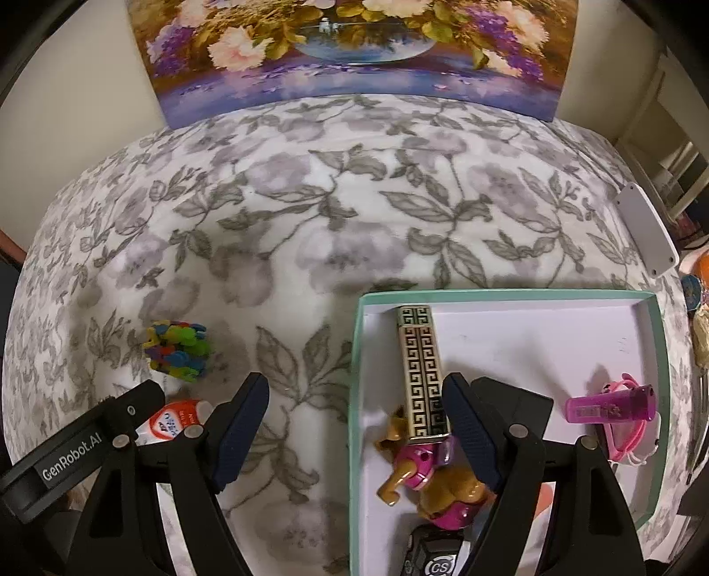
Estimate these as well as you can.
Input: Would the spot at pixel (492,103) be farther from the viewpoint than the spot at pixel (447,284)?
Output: Yes.
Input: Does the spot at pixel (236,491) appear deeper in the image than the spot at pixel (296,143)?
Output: No.
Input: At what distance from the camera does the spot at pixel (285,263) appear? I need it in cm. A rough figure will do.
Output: 19 cm.
